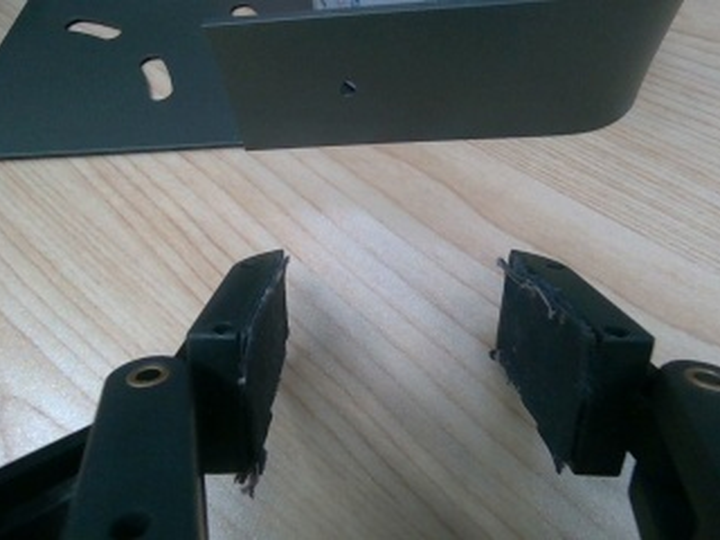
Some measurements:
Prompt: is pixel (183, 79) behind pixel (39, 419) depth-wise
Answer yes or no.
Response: Yes.

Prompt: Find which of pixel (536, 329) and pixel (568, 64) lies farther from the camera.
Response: Pixel (568, 64).

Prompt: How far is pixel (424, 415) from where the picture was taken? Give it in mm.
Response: Around 103 mm.

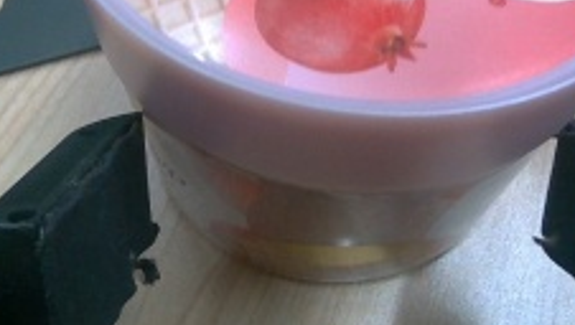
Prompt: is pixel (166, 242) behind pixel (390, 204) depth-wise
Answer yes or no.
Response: Yes.

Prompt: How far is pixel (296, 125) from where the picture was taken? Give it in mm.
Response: Around 64 mm.

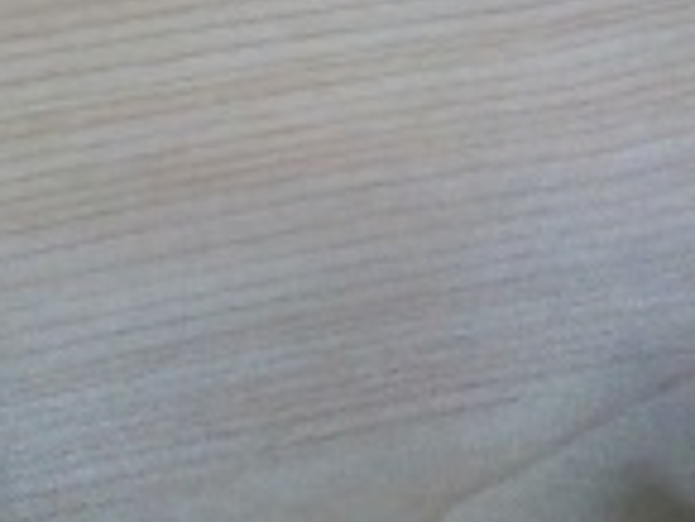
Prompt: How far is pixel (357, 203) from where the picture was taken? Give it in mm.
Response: Around 119 mm.

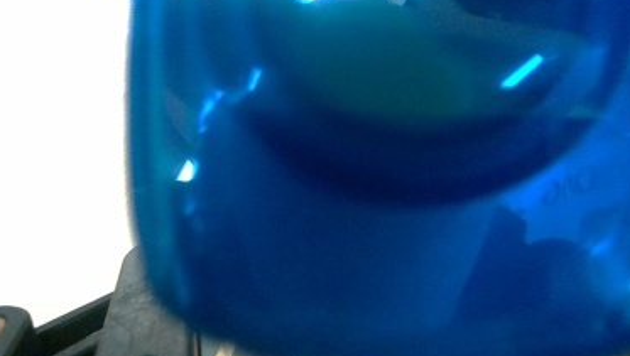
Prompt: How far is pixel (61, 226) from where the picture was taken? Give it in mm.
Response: Around 185 mm.

